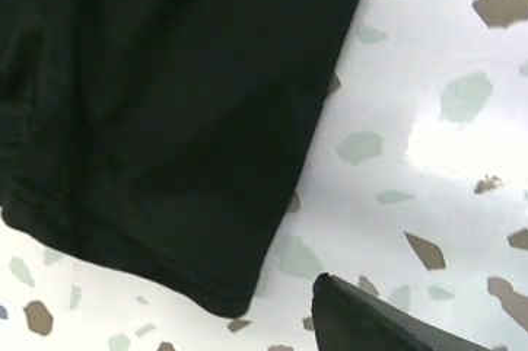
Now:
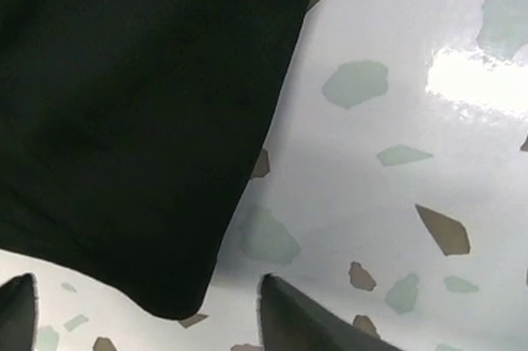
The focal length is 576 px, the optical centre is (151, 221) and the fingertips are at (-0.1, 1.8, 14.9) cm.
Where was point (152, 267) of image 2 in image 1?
[212, 280]
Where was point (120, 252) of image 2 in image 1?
[188, 269]
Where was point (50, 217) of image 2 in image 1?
[137, 242]
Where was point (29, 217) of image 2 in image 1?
[123, 243]
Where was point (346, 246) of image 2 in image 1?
[356, 264]
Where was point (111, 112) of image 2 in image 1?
[189, 166]
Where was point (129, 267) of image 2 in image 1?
[197, 280]
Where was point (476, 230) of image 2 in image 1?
[448, 251]
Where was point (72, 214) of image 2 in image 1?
[154, 240]
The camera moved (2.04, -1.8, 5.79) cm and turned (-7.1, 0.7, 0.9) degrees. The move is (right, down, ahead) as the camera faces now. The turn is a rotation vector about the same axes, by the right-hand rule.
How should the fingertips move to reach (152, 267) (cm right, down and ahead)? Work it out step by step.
In image 1: (212, 280)
Lens distortion: small
With the camera's turn undone = (212, 280) rotated by (7.1, -0.7, -0.9) degrees = (205, 207)
Parallax in y = 207 - 267 = -60 px
Pixels from centre = 207 - 221 = -14 px
Depth = (focal length × move down - pixels from centre × move ahead) / parallax = (576 × (-1.8) - (-14) × 5.79) / (-60) = (-1036.8 - (-81.06)) / (-60) = -955.74 / (-60) = 15.9 cm
Right of the camera = (x - centre x) × depth / focal length = (152 - 151) × 15.9 / 576 = 0.0 cm
Down from the camera = (y - centre y) × depth / focal length = (267 - 221) × 15.9 / 576 = 1.3 cm
From the fingertips = (right, down, depth) - fingertips = (0.0, 1.3, 15.9) - (-0.1, 1.8, 14.9) = (0.1, -0.5, 1.0) cm
Between the fingers? maybe
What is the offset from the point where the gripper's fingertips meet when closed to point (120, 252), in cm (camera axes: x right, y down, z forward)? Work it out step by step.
In image 1: (188, 269)
Lens distortion: small
With the camera's turn undone = (188, 269) rotated by (7.1, -0.7, -0.9) degrees = (181, 197)
Parallax in x = 181 - 120 = 61 px
Pixels from centre = 181 - 151 = 30 px
Depth = (focal length × move right - pixels from centre × move ahead) / parallax = (576 × 2.04 - 30 × 5.79) / 61 = (1175.04 - 173.7) / 61 = 1001.34 / 61 = 16.4 cm
Right of the camera = (x - centre x) × depth / focal length = (120 - 151) × 16.4 / 576 = -0.9 cm
Down from the camera = (y - centre y) × depth / focal length = (252 - 221) × 16.4 / 576 = 0.9 cm
From the fingertips = (right, down, depth) - fingertips = (-0.9, 0.9, 16.4) - (-0.1, 1.8, 14.9) = (-0.8, -0.9, 1.5) cm
Between the fingers? no
